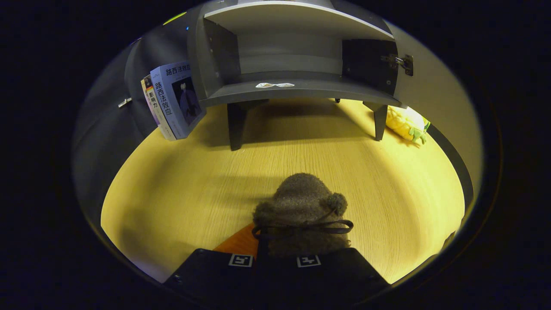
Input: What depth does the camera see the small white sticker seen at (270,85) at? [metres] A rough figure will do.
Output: 0.19 m
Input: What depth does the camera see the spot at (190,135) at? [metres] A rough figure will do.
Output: 0.33 m
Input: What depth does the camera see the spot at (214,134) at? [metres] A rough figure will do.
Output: 0.32 m
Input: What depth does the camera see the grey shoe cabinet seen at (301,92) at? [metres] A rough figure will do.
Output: 0.16 m
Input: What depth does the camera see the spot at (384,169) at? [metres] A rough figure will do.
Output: 0.21 m
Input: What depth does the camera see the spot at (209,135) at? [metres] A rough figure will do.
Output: 0.32 m
